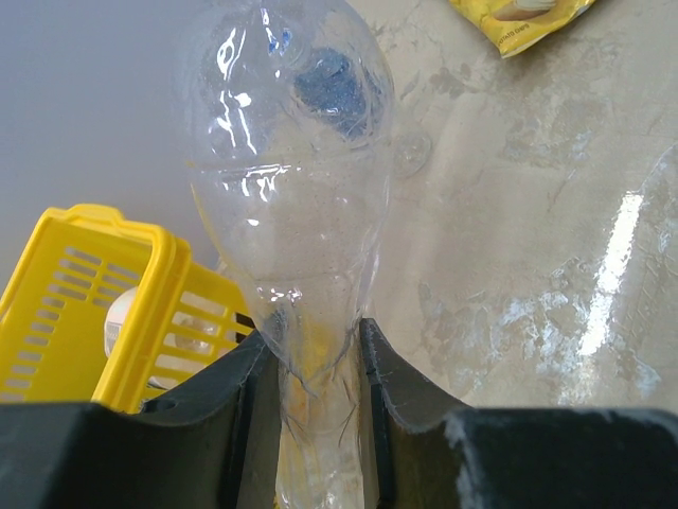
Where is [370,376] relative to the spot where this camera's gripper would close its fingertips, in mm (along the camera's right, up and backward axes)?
(14, -2, 57)

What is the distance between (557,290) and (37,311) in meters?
0.545

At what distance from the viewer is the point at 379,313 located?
438mm

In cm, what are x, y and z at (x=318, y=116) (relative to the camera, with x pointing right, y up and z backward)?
(-1.0, 5.2, -15.1)

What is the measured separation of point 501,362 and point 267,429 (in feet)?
0.976

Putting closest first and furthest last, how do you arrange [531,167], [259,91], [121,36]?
[259,91] → [531,167] → [121,36]

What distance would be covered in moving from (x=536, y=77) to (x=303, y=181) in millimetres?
370

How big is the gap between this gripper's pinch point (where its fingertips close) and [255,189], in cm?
5.7

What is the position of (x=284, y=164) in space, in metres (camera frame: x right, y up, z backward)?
(-0.023, 0.035, -0.155)

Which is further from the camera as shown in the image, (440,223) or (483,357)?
(440,223)

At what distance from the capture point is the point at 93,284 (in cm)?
50.4

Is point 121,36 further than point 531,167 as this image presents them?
Yes

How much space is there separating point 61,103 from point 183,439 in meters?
0.576

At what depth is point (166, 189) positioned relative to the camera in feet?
1.934

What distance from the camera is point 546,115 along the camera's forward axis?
0.398 m

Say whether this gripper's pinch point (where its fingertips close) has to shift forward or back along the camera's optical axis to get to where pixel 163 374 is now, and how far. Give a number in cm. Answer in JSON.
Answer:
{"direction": "forward", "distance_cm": 13.6}

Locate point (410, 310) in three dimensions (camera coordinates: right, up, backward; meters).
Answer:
(0.066, -0.053, -0.419)

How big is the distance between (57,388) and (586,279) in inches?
22.74

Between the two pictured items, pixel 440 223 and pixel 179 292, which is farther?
pixel 440 223

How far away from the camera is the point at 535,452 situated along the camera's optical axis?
3.2 centimetres

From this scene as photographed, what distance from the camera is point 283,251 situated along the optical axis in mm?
163

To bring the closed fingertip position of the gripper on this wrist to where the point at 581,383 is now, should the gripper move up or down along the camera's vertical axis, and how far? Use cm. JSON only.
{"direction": "down", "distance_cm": 7.0}

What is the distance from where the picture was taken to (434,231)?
43.1 cm

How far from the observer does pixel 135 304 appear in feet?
0.848

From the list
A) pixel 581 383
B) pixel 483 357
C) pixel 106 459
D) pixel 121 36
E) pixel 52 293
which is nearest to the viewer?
pixel 106 459

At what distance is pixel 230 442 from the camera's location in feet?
0.225

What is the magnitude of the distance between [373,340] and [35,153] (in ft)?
1.749
